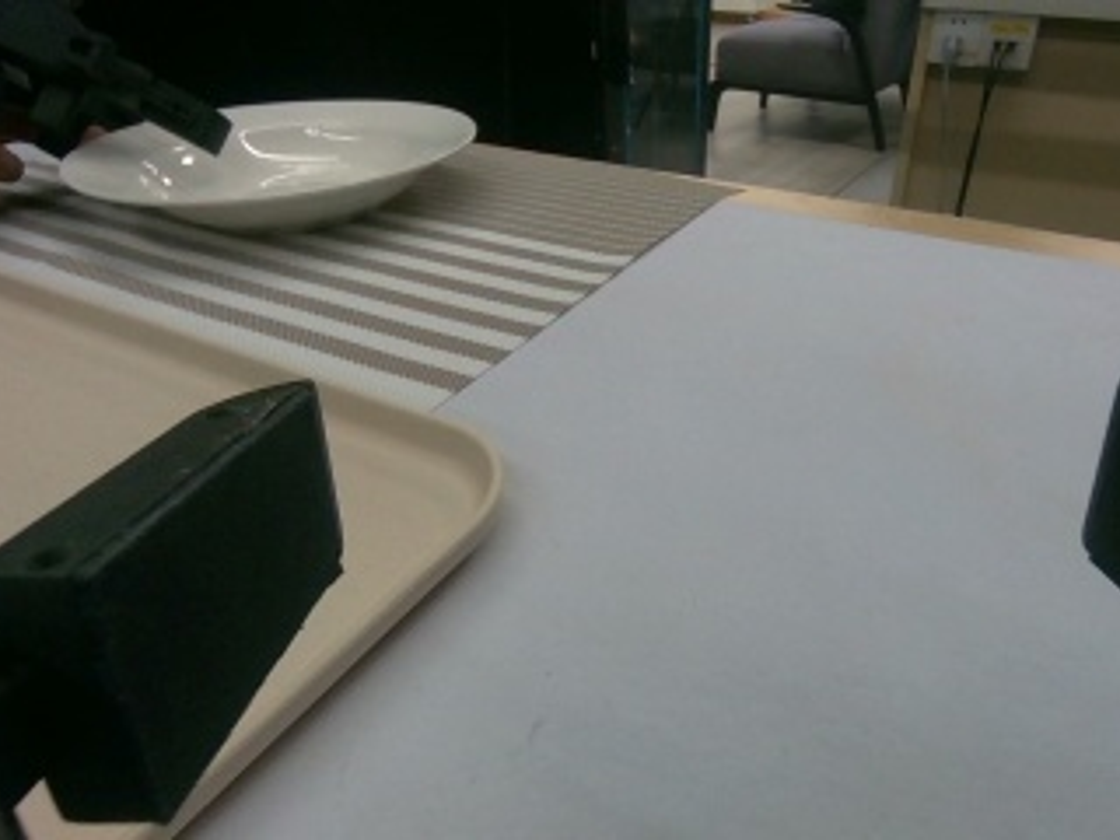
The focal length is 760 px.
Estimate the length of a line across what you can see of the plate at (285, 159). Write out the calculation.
Physical size ≈ 18.7 cm
Edges: (61, 175), (442, 159)
Apparent size = √((442 − 61)² + (175 − 159)²) = 381 px
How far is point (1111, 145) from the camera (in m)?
1.318
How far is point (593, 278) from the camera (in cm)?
35.4
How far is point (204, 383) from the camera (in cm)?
27.0
